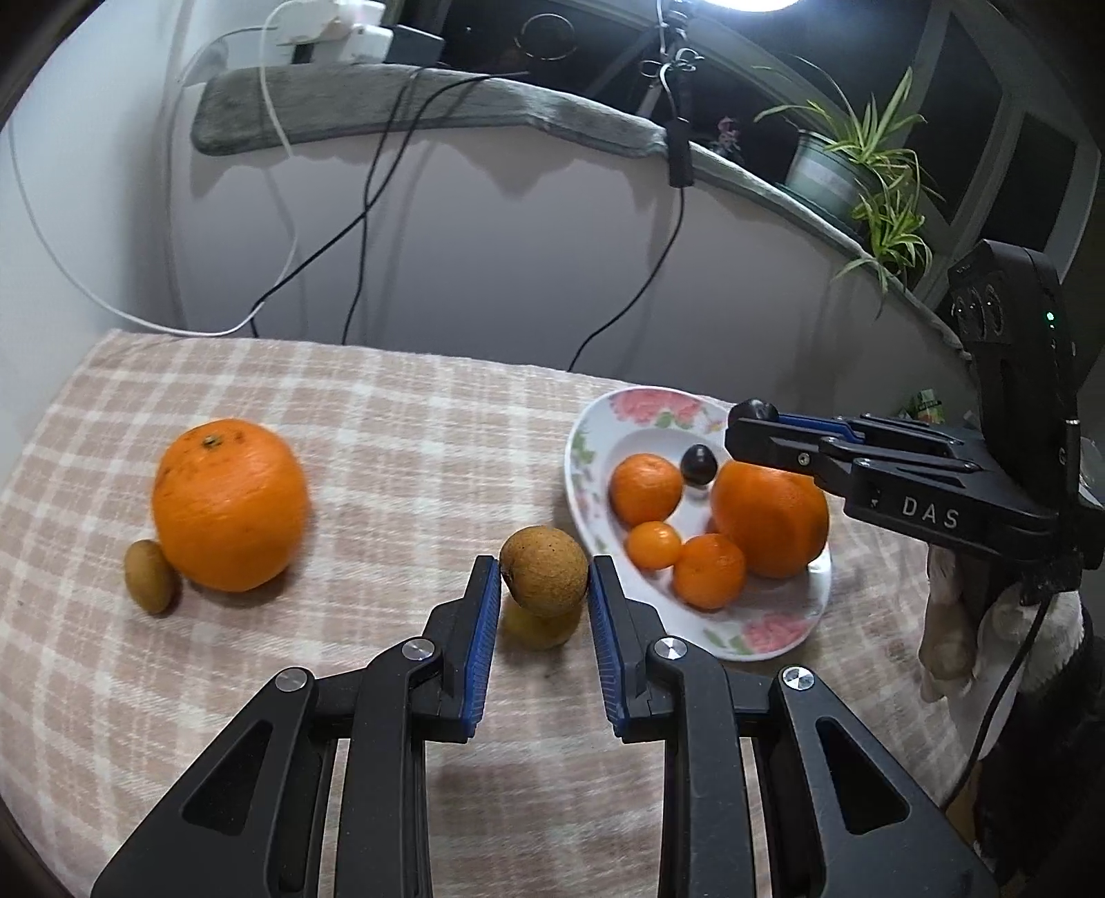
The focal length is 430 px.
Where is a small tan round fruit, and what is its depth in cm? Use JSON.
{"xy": [543, 562], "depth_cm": 11.2}
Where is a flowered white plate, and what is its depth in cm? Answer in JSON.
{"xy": [773, 615], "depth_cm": 18.9}
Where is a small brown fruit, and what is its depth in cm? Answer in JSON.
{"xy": [531, 631], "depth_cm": 16.0}
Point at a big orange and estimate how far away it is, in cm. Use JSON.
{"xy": [232, 506], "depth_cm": 12.1}
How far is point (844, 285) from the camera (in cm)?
43.3
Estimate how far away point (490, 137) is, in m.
0.285
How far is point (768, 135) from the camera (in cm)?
78.0
